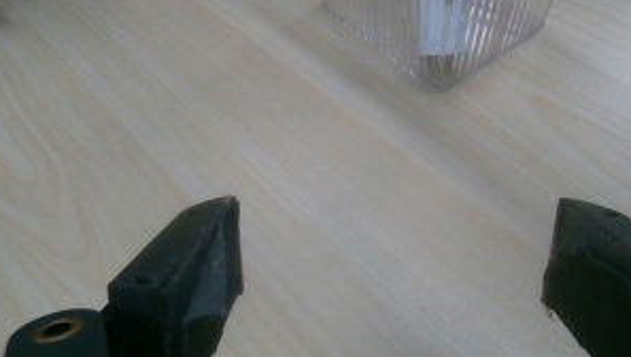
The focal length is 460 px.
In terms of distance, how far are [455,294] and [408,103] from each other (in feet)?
0.31

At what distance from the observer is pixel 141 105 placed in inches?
9.41

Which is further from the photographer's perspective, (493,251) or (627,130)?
(627,130)

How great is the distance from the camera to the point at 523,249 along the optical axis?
16.9 centimetres

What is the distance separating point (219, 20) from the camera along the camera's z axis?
271 millimetres

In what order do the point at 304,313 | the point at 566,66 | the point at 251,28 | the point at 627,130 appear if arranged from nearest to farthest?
1. the point at 304,313
2. the point at 627,130
3. the point at 566,66
4. the point at 251,28

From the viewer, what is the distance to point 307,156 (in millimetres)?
207

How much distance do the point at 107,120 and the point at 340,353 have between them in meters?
0.16

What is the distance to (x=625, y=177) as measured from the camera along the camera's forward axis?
18.1 centimetres

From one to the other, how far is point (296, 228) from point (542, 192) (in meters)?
0.10

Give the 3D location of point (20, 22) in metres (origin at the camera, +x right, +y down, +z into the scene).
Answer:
(-0.176, -0.093, 0.293)

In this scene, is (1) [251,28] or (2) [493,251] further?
(1) [251,28]

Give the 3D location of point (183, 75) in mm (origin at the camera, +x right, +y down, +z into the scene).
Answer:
(-68, -54, 248)

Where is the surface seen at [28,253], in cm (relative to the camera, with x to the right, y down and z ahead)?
(-11.7, 3.1, 19.8)

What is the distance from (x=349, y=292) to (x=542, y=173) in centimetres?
9.6

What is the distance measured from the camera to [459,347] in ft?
0.50

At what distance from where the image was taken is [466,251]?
0.17 meters

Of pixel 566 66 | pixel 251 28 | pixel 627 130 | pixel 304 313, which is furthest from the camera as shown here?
pixel 251 28

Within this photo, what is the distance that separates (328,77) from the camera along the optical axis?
0.23 m

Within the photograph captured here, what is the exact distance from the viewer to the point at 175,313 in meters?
0.07

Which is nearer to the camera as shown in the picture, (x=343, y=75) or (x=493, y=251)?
(x=493, y=251)

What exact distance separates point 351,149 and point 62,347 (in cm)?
15.6
